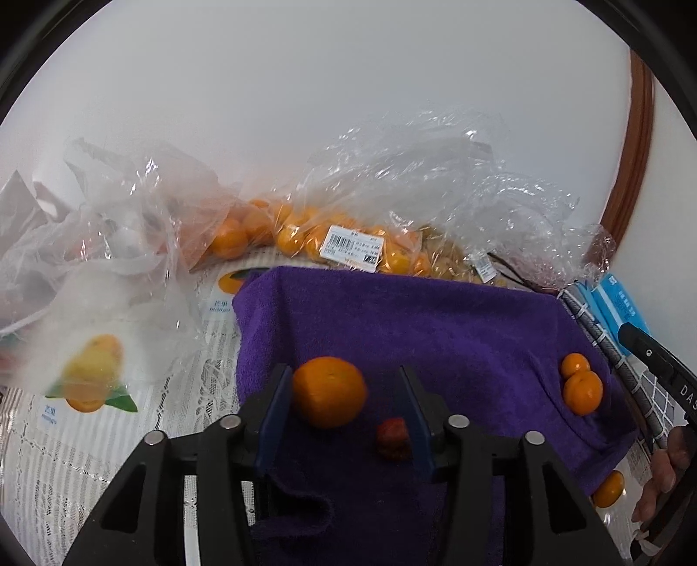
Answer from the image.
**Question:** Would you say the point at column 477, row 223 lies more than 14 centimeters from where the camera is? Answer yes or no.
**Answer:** yes

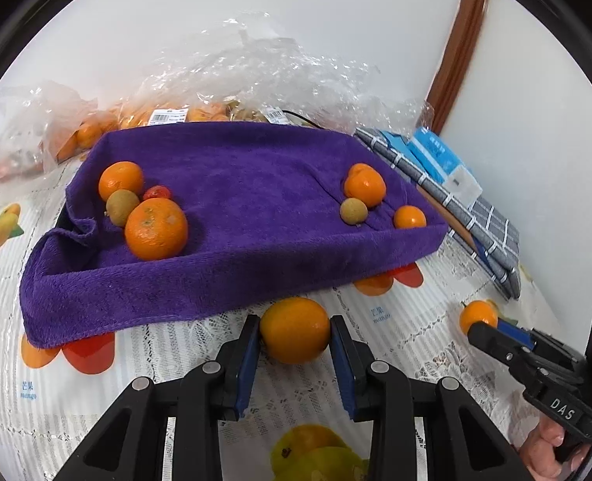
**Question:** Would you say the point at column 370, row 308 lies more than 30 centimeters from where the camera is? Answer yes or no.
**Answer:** no

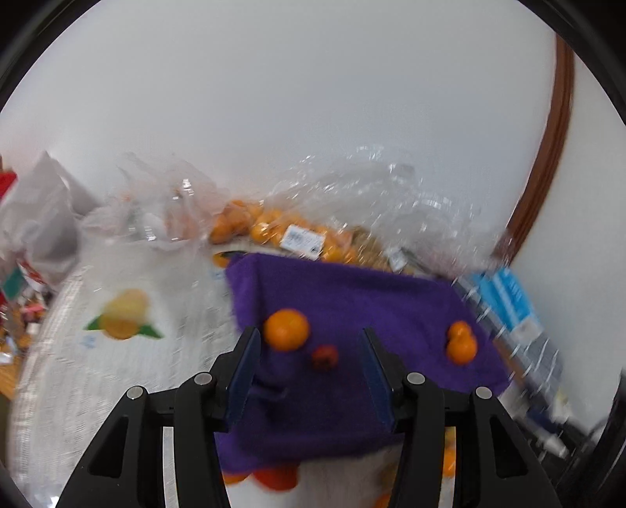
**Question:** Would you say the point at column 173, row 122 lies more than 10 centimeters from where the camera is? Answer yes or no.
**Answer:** yes

